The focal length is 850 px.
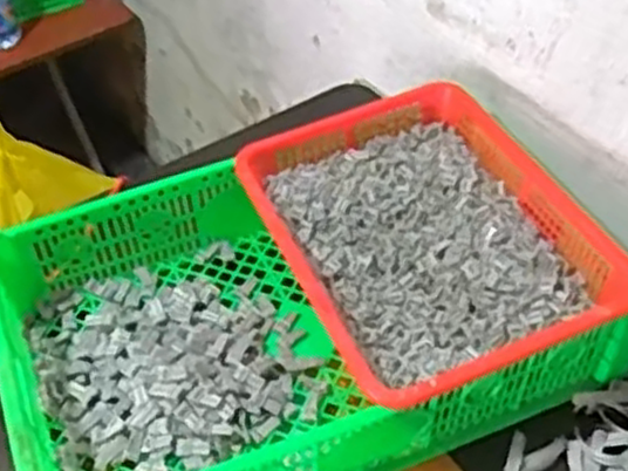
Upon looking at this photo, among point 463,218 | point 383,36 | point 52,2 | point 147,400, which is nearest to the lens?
point 147,400

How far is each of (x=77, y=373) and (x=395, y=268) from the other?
277 mm

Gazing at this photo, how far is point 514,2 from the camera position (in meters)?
0.753

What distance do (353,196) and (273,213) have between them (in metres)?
0.079

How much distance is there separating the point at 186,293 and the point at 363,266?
162 mm

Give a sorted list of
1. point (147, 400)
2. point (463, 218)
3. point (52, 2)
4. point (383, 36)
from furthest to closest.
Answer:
point (52, 2) → point (383, 36) → point (463, 218) → point (147, 400)

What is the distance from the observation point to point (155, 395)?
2.155 ft

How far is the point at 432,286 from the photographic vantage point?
70.8 centimetres

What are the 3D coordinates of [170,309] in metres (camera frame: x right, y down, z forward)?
(-0.125, 0.065, 0.732)

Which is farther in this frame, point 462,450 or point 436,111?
point 436,111

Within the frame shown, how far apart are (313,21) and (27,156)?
0.429m

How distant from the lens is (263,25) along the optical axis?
1.180 meters

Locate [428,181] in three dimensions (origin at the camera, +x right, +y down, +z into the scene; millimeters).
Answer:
(101, -48, 752)

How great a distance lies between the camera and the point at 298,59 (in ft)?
3.722

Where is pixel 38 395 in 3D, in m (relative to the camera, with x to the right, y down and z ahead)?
(-0.220, 0.128, 0.670)

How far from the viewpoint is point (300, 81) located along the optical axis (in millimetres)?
1147

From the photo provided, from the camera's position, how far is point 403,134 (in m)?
0.802

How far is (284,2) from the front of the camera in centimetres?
110.8

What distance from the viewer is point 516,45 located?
777 millimetres

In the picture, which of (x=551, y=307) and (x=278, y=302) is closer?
(x=551, y=307)

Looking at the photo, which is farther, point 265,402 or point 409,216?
point 409,216

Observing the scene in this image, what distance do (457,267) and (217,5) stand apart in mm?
735

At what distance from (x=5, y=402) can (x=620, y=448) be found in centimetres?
45.3
